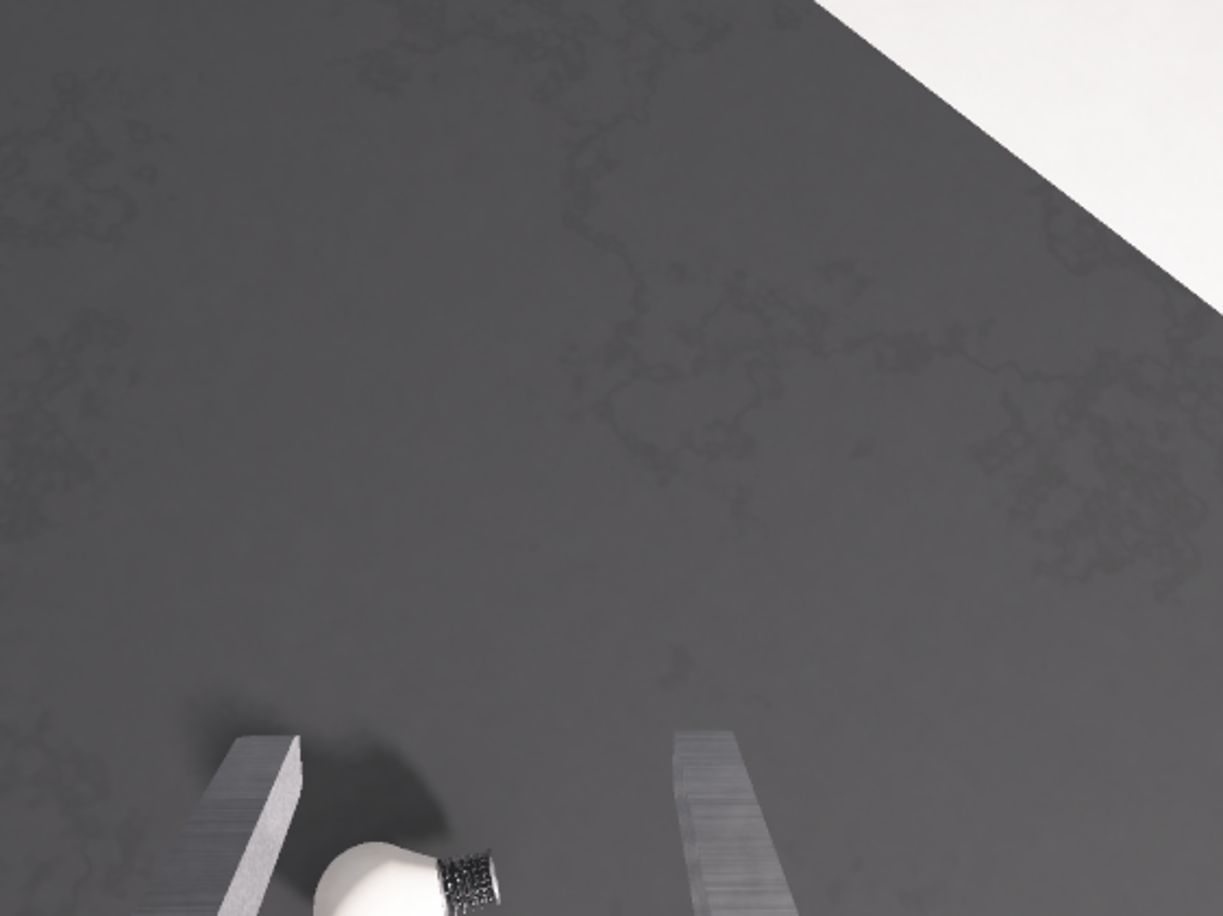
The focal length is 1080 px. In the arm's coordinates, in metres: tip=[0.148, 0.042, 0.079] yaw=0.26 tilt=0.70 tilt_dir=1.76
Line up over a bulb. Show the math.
Bulb: pixel (399, 886)
Going straight down, the gripper lands at: (488, 827)
Offset right in the image ~ -0.018 m
Offset up in the image ~ -0.013 m
Image right, in the arm's axes = (cos(yaw), sin(yaw)) = (cos(0.26), sin(0.26)) = (0.966, 0.257)
Image up, in the arm's axes = (-sin(yaw), cos(yaw)) = (-0.257, 0.966)
Move = offset right * image right + offset up * image up = -0.018 * (0.966, 0.257) + (-0.013) * (-0.257, 0.966) = (-0.014, -0.017) m
Goal = tip + move = (0.148, 0.042) + (-0.014, -0.017) = (0.134, 0.025) m
Length of the move = sqrt((-0.014)**2 + (-0.017)**2) = 0.022 m
Lined up before the move (within 0.02 m)? 0.022 >= 0.02, so no
